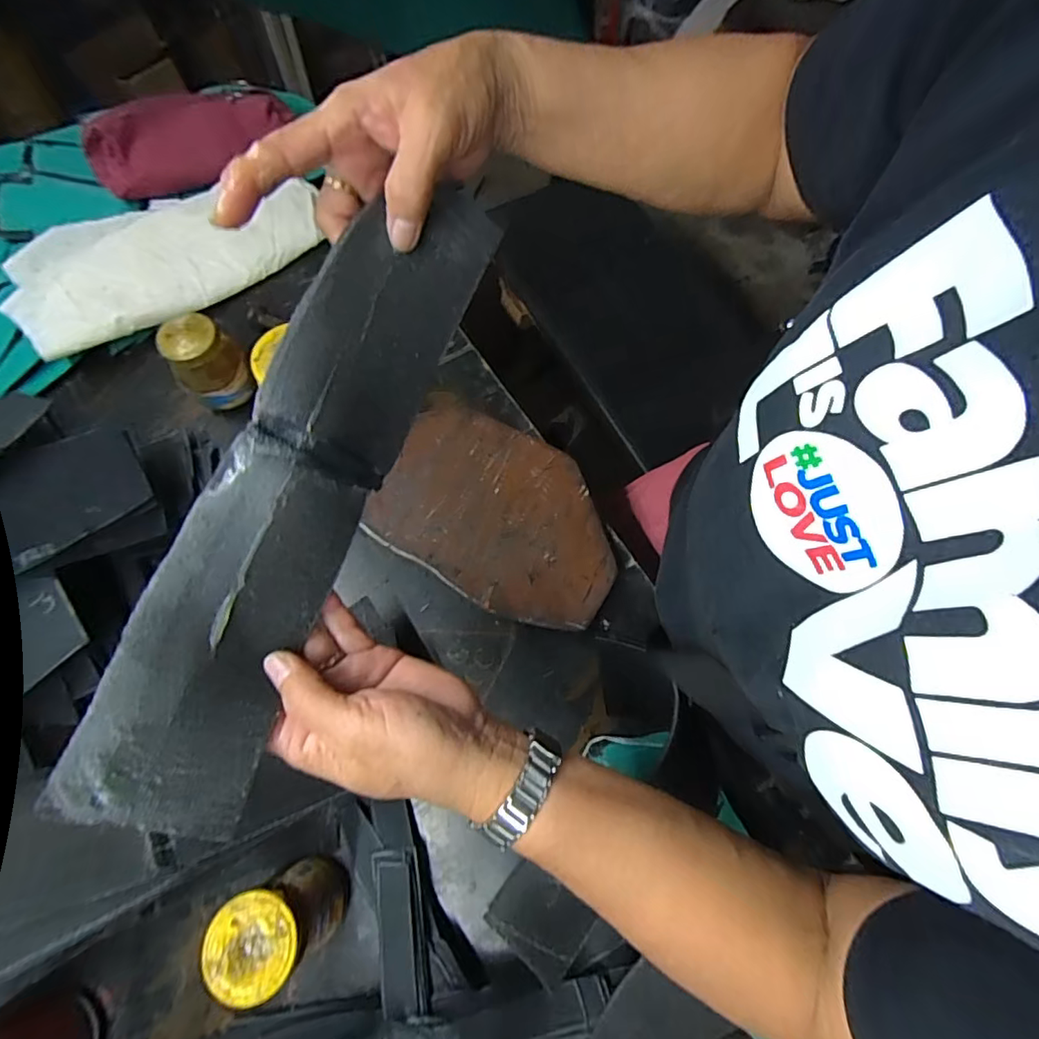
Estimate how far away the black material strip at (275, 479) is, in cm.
26.8
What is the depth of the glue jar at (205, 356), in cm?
54.1
